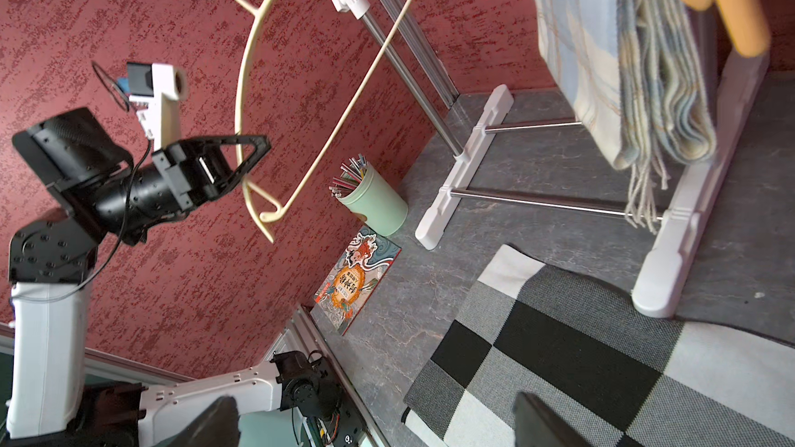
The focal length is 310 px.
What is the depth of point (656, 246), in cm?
36.7
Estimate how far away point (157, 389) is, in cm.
45.8
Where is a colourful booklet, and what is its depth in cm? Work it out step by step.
Location: (357, 273)
Edge pixels: (327, 316), (382, 236)
Apparent size = √((382 - 327)² + (316 - 236)²) = 97 px
Real size ≈ 23.2 cm
Distance from the camera = focal length · real size / apparent size = 310 · 23.2 / 97 = 74.1 cm
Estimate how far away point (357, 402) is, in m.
0.585
